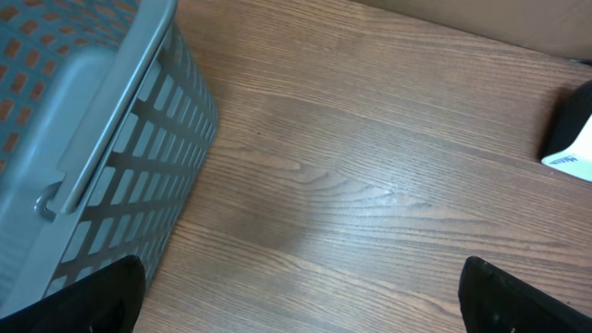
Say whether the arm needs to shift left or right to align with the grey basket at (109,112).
left

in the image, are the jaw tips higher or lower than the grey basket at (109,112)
lower

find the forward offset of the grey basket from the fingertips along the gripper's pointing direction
0.077 m

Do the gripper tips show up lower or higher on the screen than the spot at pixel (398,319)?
higher

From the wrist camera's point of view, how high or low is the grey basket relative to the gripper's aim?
0.031 m up

